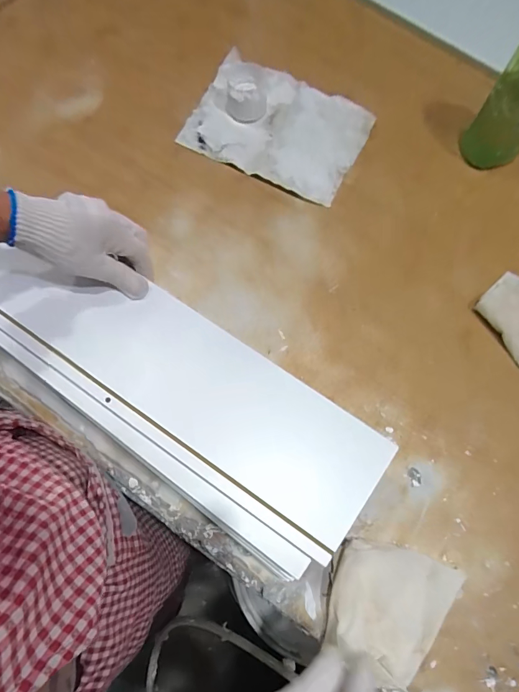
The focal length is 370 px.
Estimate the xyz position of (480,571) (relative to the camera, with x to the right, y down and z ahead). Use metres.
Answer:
(0.269, 0.280, 0.412)

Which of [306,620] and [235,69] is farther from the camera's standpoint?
[235,69]

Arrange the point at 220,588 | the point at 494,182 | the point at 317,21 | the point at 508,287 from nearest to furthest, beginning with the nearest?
the point at 508,287, the point at 494,182, the point at 317,21, the point at 220,588

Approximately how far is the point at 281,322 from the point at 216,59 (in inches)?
21.50

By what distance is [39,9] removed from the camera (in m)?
0.816

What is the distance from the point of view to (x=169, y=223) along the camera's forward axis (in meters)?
0.610

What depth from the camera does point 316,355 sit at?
0.535 meters

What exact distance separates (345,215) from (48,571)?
1.954 ft

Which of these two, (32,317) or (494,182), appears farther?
(494,182)

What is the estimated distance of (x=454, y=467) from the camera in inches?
18.36

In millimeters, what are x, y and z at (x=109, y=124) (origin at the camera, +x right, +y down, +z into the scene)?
(-255, -354, 709)

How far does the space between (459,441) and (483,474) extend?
50mm

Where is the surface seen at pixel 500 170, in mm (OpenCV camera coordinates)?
(384, -262, 675)

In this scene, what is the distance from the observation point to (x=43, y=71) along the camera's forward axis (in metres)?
0.745

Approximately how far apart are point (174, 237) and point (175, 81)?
0.321 meters

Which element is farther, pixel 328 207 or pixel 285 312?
pixel 328 207

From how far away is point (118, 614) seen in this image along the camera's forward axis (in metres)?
0.322

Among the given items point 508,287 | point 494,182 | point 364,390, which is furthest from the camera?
point 494,182

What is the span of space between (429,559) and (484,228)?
49.7cm

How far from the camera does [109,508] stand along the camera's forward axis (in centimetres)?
36.0

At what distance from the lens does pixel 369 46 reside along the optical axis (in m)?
0.770

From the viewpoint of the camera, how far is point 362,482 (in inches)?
14.21

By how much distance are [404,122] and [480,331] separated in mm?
373
